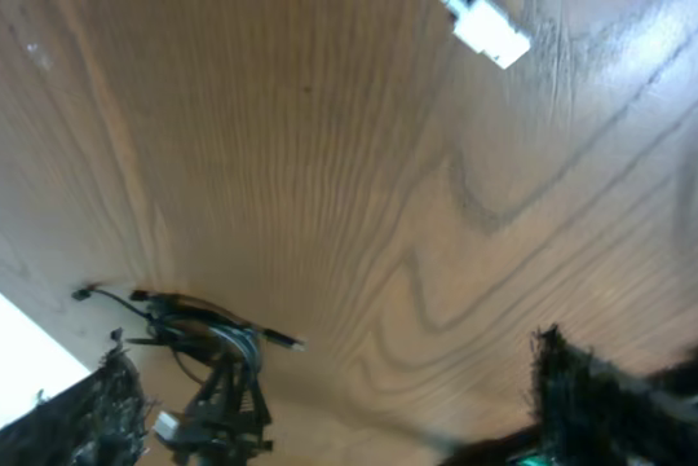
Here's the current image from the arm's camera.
Could you estimate how far the white plug at pixel (x=486, y=30) is from the fingertips of the gripper? Answer in centimeters. That's about 13.6 cm.
